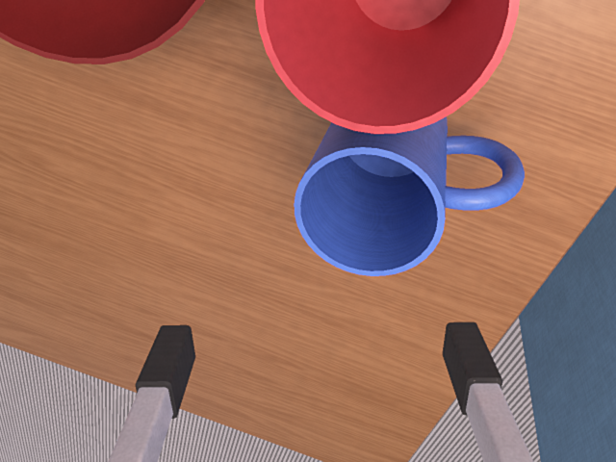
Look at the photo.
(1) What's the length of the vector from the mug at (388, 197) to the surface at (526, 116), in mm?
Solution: approx 90 millimetres
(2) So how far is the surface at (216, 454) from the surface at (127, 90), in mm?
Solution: Just about 1875 millimetres.
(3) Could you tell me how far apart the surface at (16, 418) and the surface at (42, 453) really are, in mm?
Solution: It's about 262 millimetres.
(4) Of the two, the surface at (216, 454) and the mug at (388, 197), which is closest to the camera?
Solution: Looks like the mug at (388, 197).
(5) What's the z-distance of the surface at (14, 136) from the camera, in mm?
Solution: I'd estimate 374 millimetres.
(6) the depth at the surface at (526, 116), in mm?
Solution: Its depth is about 276 millimetres.
